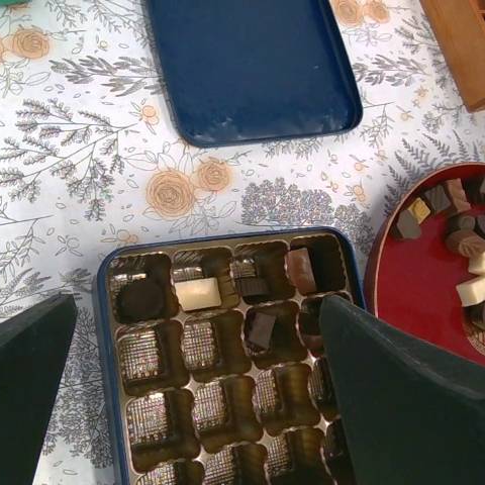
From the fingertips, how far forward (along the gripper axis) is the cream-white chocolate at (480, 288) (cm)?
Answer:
14.5cm
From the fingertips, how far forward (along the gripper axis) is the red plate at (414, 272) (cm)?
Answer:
15.7cm
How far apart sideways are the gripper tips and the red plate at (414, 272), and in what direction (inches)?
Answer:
right 7.7in
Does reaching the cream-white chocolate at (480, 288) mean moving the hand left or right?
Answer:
right
